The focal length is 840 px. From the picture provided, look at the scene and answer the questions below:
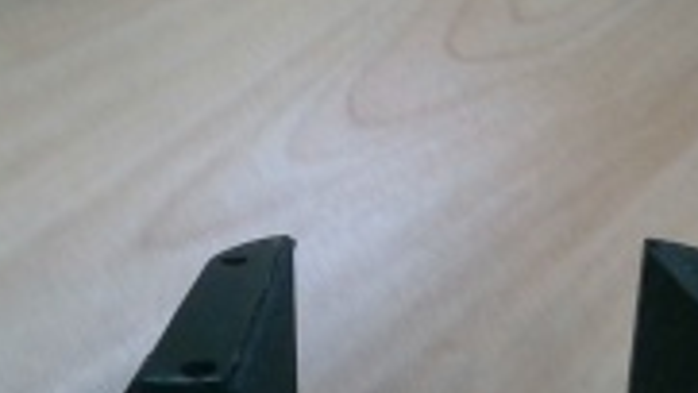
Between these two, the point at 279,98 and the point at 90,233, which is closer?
the point at 90,233

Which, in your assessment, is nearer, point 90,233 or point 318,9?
point 90,233

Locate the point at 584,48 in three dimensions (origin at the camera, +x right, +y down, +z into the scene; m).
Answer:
(0.052, -0.032, 0.183)

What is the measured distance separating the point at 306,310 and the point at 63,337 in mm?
36

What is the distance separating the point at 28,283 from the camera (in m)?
0.128

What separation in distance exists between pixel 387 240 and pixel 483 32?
0.061 m

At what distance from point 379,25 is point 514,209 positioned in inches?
2.03

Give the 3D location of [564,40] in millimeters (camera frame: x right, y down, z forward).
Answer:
(47, -34, 183)

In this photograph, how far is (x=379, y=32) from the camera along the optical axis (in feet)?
0.576

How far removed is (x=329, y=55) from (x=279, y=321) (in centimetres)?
9.0

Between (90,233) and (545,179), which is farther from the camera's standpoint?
(545,179)

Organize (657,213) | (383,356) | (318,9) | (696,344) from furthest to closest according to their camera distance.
(318,9), (657,213), (383,356), (696,344)

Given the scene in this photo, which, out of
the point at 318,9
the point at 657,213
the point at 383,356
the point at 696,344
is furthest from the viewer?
the point at 318,9

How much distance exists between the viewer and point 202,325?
7.9 centimetres

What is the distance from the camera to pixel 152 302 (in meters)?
0.129

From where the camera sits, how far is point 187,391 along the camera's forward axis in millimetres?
69

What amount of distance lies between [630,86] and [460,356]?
8.0 cm

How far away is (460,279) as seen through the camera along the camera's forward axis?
0.459 feet

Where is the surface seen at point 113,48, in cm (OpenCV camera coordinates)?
(-4.4, -2.8, 16.1)

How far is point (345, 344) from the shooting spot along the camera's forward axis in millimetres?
129

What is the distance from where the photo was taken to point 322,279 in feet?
0.446

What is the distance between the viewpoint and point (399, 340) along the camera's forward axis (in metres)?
0.131

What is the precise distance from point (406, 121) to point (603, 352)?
2.23 inches
